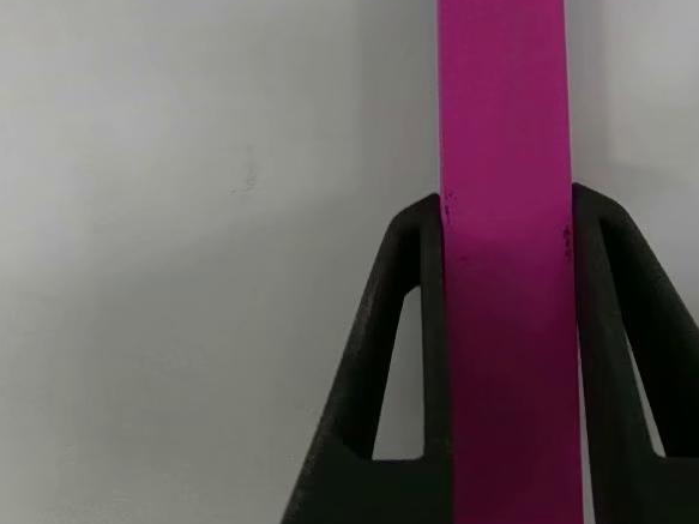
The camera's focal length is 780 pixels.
From where the picture was taken, the pink strip @ (507, 110) is about 0.118 m away.
The distance from the camera to the surface at (348, 22) is 0.137 m.
Comparing the surface at (488, 462) and the surface at (148, 144), the more distant object is the surface at (148, 144).
The camera is separated from the surface at (526, 438) by 0.113 m.
The distance from the camera to the surface at (66, 223) comes out to 0.136 m.
